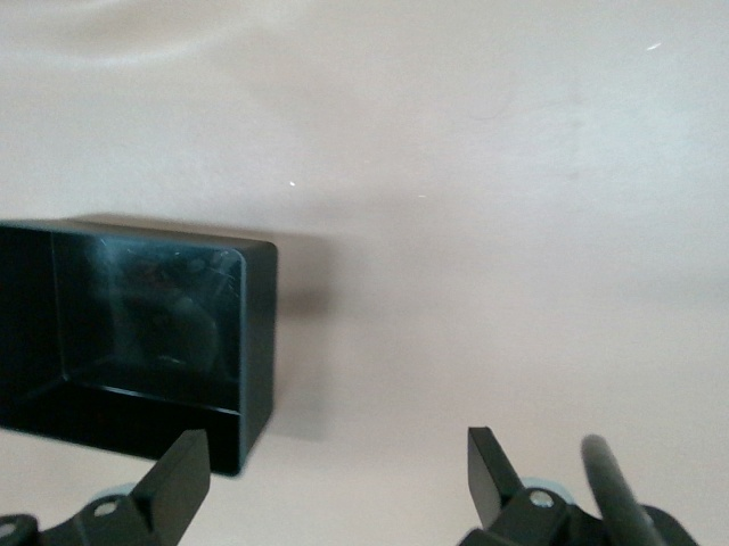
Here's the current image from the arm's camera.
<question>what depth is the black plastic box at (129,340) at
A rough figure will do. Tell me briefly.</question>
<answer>From the lens, the black plastic box at (129,340) is about 54 cm away.</answer>
